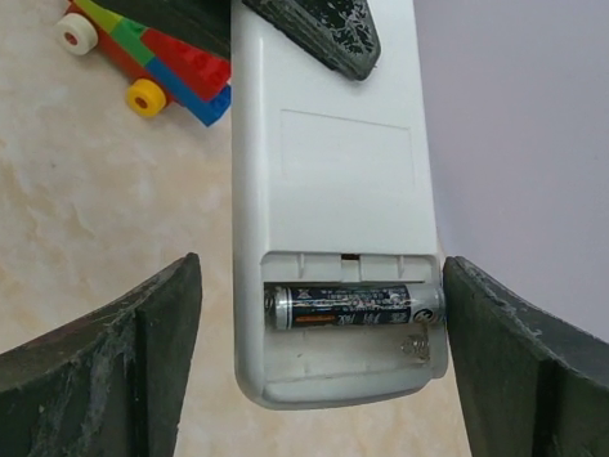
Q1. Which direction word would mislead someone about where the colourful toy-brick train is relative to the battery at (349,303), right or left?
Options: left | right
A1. right

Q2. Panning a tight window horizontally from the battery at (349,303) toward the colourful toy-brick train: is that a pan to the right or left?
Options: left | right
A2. left

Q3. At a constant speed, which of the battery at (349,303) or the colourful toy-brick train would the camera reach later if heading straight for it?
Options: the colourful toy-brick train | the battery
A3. the colourful toy-brick train

